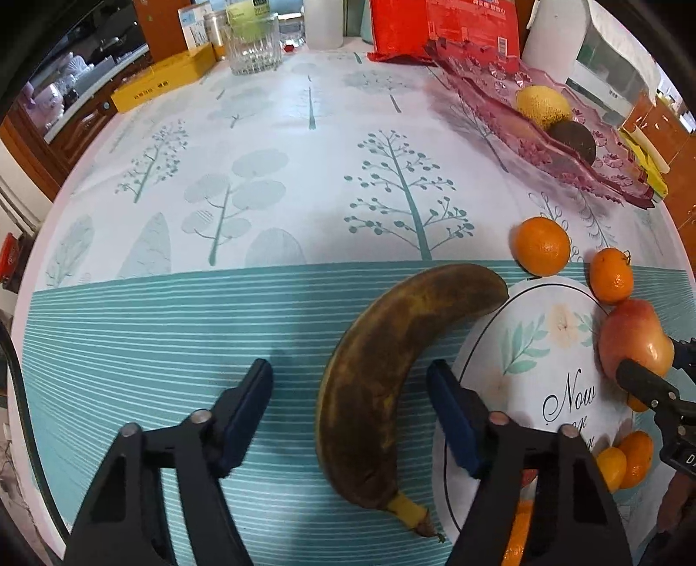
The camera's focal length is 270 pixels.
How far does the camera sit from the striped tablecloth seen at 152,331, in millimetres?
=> 132 millimetres.
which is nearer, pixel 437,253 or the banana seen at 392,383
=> The banana seen at 392,383.
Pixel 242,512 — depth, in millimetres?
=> 97 millimetres.
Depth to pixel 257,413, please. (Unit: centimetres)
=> 9 centimetres.
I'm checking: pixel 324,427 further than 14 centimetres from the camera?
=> No.
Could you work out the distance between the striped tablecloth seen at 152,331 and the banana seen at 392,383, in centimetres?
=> 14 centimetres.
